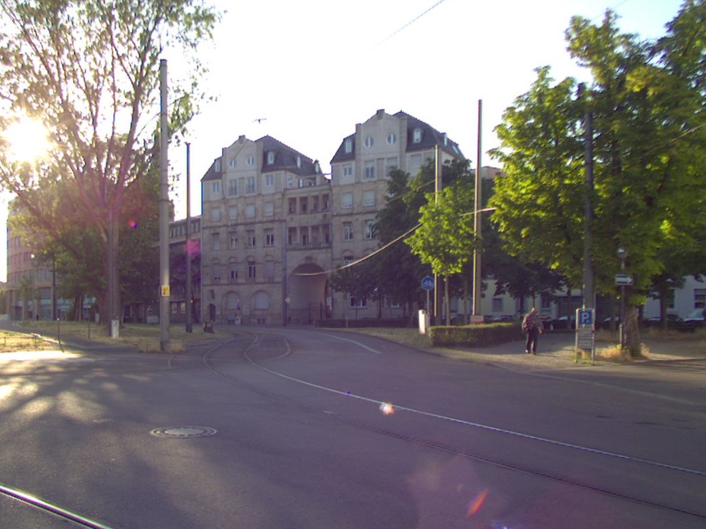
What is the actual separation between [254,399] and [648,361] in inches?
595

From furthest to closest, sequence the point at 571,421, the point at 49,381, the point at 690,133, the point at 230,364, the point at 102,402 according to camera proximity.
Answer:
1. the point at 690,133
2. the point at 230,364
3. the point at 49,381
4. the point at 102,402
5. the point at 571,421

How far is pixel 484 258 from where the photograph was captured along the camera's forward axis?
3993 centimetres

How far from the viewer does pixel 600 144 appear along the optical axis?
84.4 ft

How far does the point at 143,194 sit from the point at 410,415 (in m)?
36.7

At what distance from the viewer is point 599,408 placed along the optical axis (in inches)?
432

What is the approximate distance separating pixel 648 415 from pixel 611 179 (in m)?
15.6

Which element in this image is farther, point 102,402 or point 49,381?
point 49,381

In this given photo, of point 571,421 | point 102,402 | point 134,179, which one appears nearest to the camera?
point 571,421

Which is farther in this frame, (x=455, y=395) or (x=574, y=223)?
(x=574, y=223)

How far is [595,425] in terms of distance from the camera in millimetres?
9103

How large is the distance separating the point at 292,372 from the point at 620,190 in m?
13.2

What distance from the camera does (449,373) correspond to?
54.5ft

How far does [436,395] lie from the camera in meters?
12.2

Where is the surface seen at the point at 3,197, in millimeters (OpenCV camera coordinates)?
(-21038, -4028, 39173)

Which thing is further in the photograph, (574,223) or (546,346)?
(546,346)

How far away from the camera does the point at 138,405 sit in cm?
978

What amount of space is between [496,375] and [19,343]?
20.9m

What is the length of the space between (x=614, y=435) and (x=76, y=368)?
511 inches

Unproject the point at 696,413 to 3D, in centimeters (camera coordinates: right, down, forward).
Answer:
(488, 213, 1087)

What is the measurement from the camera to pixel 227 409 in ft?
32.1

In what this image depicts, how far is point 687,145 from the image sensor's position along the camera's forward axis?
862 inches

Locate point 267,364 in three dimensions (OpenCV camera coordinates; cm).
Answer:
(-247, 280, 1967)
